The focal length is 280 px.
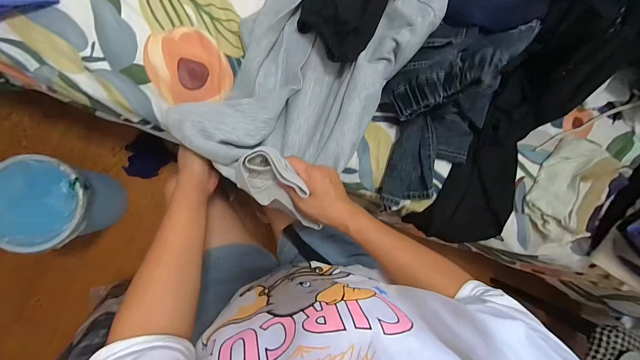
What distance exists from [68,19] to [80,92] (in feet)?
0.41

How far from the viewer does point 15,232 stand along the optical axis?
712mm

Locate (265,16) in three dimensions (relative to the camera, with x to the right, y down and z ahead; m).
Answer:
(-0.096, -0.288, 0.494)

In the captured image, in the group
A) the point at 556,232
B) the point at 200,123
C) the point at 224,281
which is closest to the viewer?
the point at 200,123

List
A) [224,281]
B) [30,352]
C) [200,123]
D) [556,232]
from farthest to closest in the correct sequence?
[30,352] → [556,232] → [224,281] → [200,123]

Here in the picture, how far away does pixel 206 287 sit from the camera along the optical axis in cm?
50.1

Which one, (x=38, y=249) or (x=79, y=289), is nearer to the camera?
(x=38, y=249)

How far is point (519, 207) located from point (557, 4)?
0.37 meters

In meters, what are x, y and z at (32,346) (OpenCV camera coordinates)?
(-0.879, 0.510, 0.855)

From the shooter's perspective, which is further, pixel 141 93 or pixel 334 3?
pixel 141 93

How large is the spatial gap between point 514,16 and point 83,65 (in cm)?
73.8

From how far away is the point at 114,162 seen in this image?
38.72 inches

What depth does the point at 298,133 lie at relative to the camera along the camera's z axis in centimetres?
45.8

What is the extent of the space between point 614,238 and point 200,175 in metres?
0.79

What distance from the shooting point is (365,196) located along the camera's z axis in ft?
1.96

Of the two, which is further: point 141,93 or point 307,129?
point 141,93

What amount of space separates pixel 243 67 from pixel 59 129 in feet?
3.00

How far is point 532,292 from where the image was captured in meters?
1.02

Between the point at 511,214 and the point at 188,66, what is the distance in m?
0.71

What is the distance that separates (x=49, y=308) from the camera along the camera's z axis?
88.8 cm

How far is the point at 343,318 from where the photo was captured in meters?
0.24

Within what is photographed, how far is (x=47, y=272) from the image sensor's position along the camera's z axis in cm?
88.7

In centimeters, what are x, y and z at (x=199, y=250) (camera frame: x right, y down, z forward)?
(-17.2, 10.1, 40.1)
